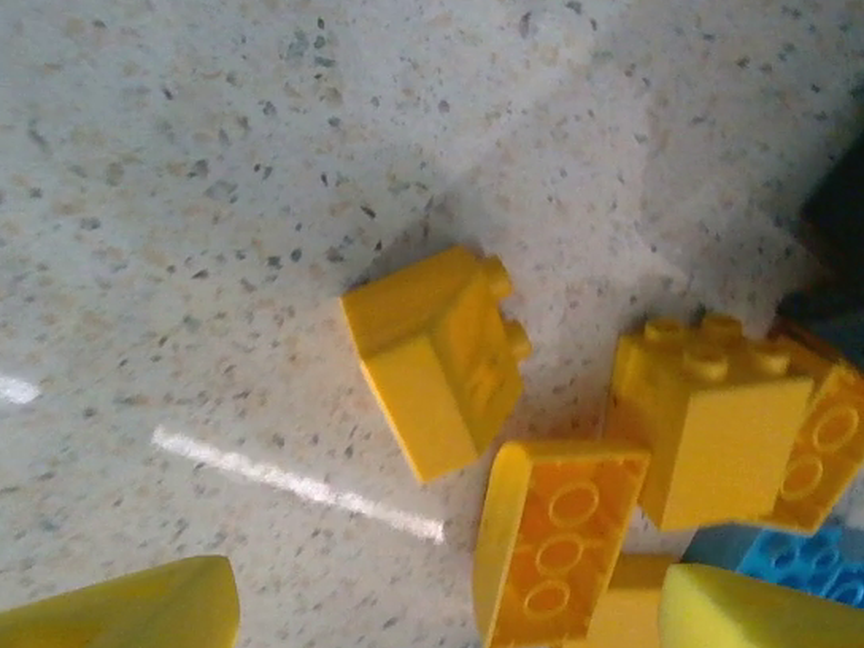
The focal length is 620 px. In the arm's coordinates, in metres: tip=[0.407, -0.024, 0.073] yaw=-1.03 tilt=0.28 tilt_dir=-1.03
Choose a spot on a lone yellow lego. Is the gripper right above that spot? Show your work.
Lone yellow lego: pixel (435, 359)
Spot straight below the gripper: (403, 474)
Offset right in the picture ~ 0.006 m
Offset up in the picture ~ 0.024 m
Picture right, in the arm's axes = (cos(yaw), sin(yaw)) = (cos(-1.03), sin(-1.03)) = (0.515, -0.857)
Picture up, in the arm's axes = (-sin(yaw), cos(yaw)) = (0.857, 0.515)
Move = offset right * picture right + offset up * picture up = 0.006 * (0.515, -0.857) + 0.024 * (0.857, 0.515) = (0.024, 0.007) m
New position = tip + move = (0.407, -0.024) + (0.024, 0.007) = (0.431, -0.017) m
Length of the move = sqrt(0.024**2 + 0.007**2) = 0.025 m
Lined up (within 0.02 m)? 0.025 >= 0.02, so no
